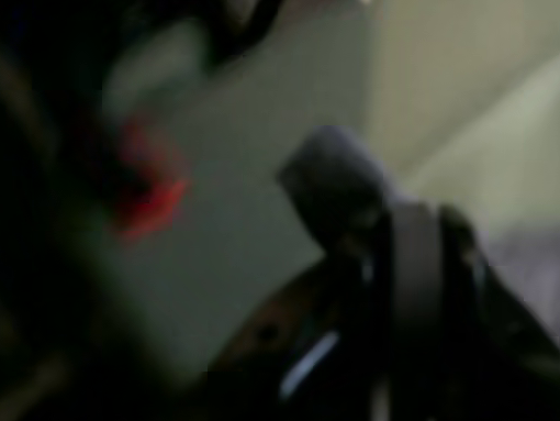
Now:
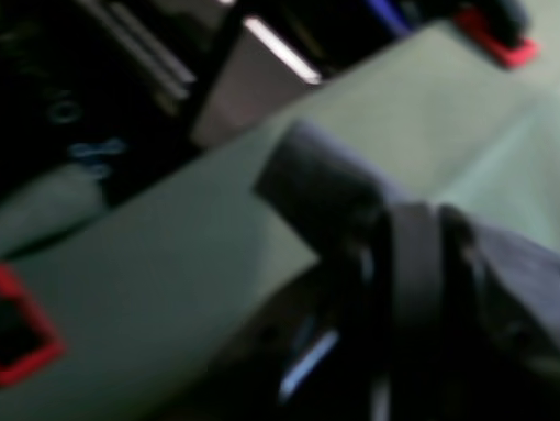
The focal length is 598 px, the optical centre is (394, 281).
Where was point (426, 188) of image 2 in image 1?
[528, 65]
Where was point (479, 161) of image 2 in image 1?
out of view
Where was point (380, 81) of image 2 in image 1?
out of view
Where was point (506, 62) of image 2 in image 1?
out of view
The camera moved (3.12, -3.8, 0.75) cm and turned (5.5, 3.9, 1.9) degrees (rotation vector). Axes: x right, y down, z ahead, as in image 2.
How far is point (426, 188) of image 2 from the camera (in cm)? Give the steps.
In image 1: (528, 65)
Lens distortion: small
With the camera's turn undone = (528, 65) rotated by (-5.5, -3.9, -1.9) degrees = (477, 127)
Disparity in y = 127 − 188 = -61 px
Pixels from centre = 127 − 281 = -154 px
Depth = (focal length × move down − pixels from centre × move ahead) ÷ disparity = (598 × (-3.8) − (-154) × 0.75) ÷ (-61) = (-2272.4 − (-115.5)) ÷ (-61) = -2156.9 ÷ (-61) = 35.4 cm
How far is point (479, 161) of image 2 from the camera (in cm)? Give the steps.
In image 1: out of view, so can't triangulate
Depth by eye ≈ 36.6 cm
